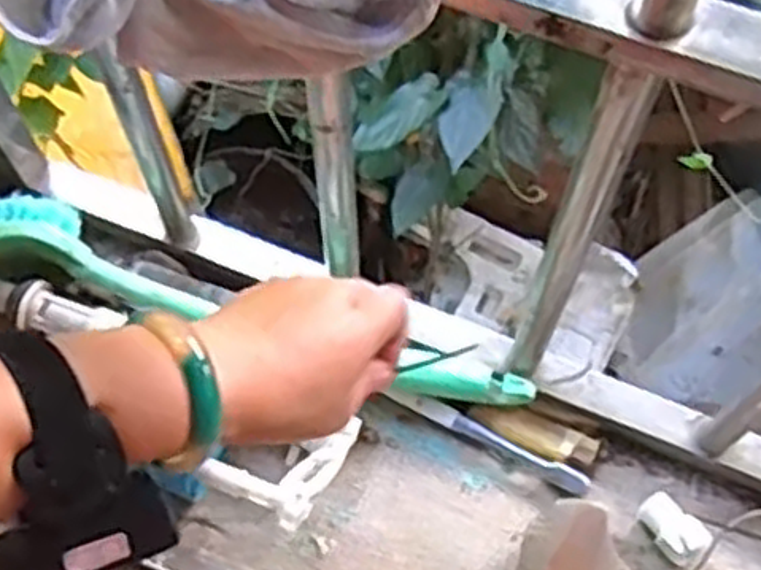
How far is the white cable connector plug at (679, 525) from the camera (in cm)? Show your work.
Opposite edges: (641, 502), (702, 557)
Real size ≈ 4.8 cm
Size in the image = √((702 − 641)² + (557 − 502)²) = 82 px
Focal length ≈ 1020 px
Distance from the camera = focal length × real size / size in the image = 1020 × 4.8 / 82 = 59.7 cm
